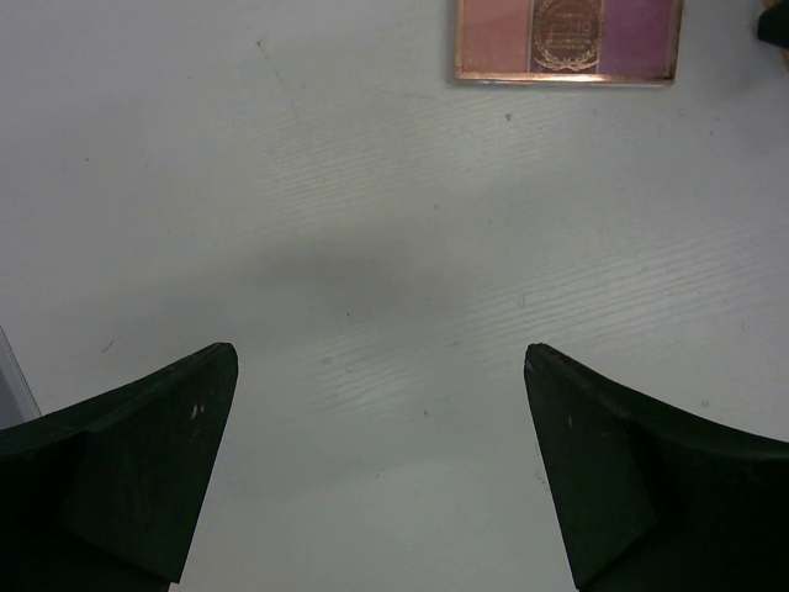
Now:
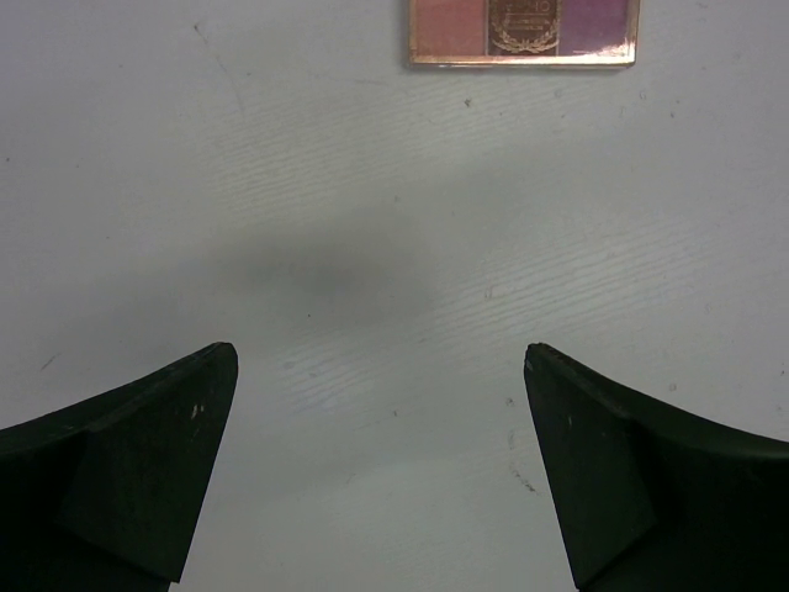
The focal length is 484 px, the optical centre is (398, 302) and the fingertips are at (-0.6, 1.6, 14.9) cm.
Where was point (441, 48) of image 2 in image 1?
[485, 65]
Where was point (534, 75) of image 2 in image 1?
[574, 92]
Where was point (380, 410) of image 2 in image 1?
[411, 408]
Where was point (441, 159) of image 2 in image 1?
[481, 170]
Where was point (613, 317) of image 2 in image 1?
[645, 330]
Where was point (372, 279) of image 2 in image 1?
[409, 282]
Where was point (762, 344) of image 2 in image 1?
out of view
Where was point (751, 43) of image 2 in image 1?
out of view
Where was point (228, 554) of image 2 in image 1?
[257, 544]
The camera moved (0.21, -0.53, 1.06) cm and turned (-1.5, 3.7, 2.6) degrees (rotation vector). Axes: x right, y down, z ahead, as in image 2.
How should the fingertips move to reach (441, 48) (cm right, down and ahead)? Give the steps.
In image 1: (485, 65)
Lens distortion: small
Corrected for the turn = (485, 65) rotated by (1.5, -3.7, -2.6) degrees = (443, 48)
Parallax in x = 443 - 441 = 2 px, too small to triangulate
Estimated depth ≈ 21.4 cm
Right of the camera = (x - centre x) · depth / focal length = (441 - 398) · 21.4 / 484 = 1.9 cm
Down from the camera = (y - centre y) · depth / focal length = (48 - 302) · 21.4 / 484 = -11.2 cm
From the fingertips = (right, down, depth) - fingertips = (1.9, -11.2, 21.4) - (-0.6, 1.6, 14.9) = (2.5, -12.8, 6.5) cm
Is that point where the fingertips would close? no
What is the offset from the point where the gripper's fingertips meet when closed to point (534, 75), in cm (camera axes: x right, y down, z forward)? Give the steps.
In image 1: (574, 92)
Lens distortion: small
Corrected for the turn = (574, 92) rotated by (1.5, -3.7, -2.6) degrees = (531, 74)
Parallax in x = 531 - 534 = -3 px, too small to triangulate
Estimated depth ≈ 22.2 cm
Right of the camera ≈ 6.4 cm
Down from the camera ≈ -10.5 cm
From the fingertips = (right, down, depth) - fingertips = (6.4, -10.5, 22.2) - (-0.6, 1.6, 14.9) = (7.0, -12.1, 7.3) cm
Is that point where the fingertips would close? no
